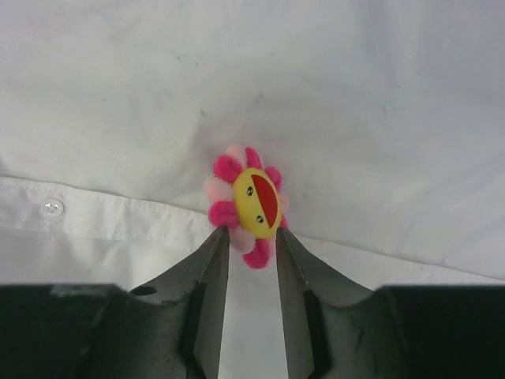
> Do we move right or left to line up with the white shirt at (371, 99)?
A: left
B: right
B
> How far forward until the jaws are level with the white shirt?
A: 18.1 cm
B: 2.5 cm
C: 4.9 cm
D: 9.4 cm
D
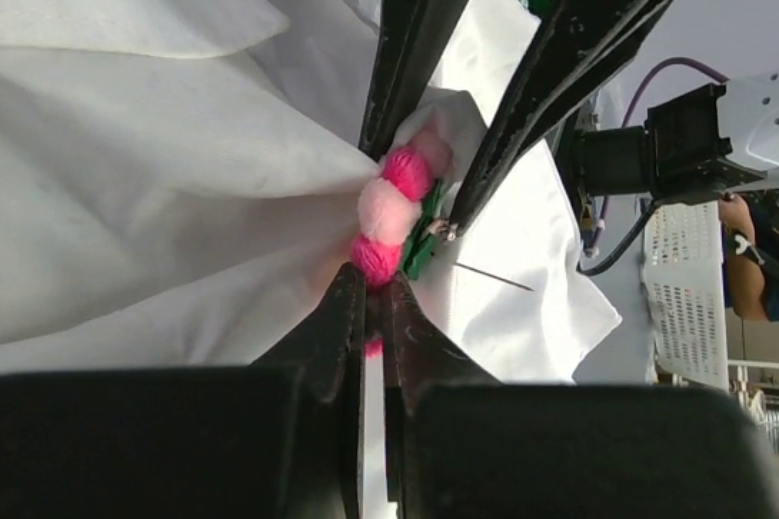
> Do we move right or left to line up with the thin pin at (473, 269)?
A: left
B: right
B
> How far forward until the jaws are level with the thin pin at (473, 269)?
A: 6.3 cm
B: 10.4 cm
B
